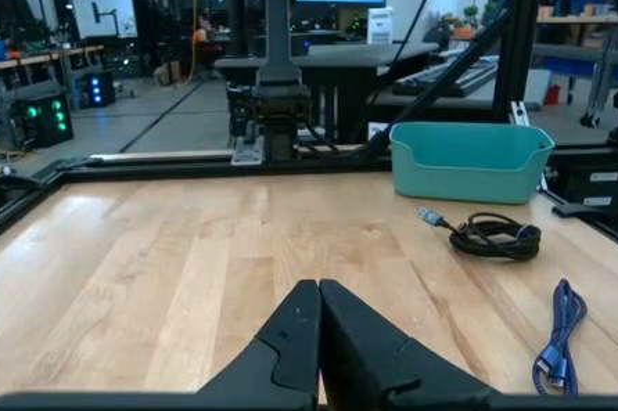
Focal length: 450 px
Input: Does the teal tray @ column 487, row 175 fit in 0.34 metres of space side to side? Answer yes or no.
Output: Yes.
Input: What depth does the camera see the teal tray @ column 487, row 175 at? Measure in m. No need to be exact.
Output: Its depth is about 0.57 metres.
